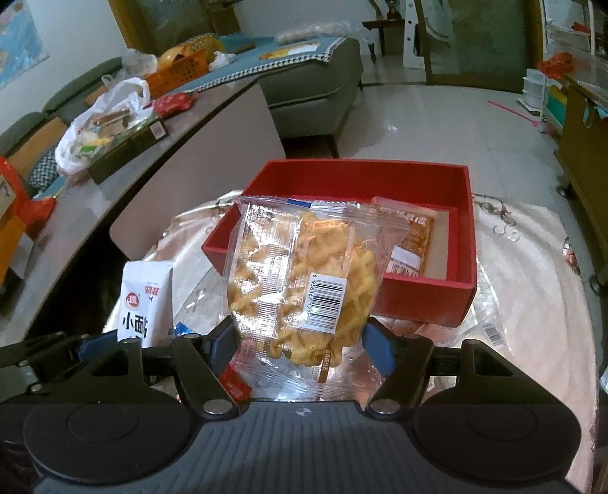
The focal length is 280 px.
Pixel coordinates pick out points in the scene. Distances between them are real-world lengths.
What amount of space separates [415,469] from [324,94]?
2.960ft

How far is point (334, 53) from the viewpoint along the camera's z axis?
0.693m

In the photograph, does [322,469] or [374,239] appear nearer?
[322,469]

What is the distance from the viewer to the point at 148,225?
1.375 feet

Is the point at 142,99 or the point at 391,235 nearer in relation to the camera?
the point at 391,235

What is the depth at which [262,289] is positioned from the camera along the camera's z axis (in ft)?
0.407

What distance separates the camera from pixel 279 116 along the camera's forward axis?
32.79 inches

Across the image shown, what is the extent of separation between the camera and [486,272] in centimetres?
26.6

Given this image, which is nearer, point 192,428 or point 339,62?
point 192,428

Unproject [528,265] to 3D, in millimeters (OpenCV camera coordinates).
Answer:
(260, 10, 252)

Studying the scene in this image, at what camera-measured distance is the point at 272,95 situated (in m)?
0.778

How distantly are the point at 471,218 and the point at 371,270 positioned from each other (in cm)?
17.8

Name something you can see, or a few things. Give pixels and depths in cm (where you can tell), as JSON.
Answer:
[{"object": "red box", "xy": [425, 304], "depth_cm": 22.6}, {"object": "cloth-covered bench", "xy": [532, 266], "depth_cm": 25.0}, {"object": "orange-brown snack packet", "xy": [412, 243]}]

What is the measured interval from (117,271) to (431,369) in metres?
0.476

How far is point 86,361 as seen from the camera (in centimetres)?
14.9

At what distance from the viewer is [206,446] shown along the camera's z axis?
4.2 cm

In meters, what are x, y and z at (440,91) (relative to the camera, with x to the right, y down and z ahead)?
(0.766, -0.926, 1.255)

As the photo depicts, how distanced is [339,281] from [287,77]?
81.2 centimetres
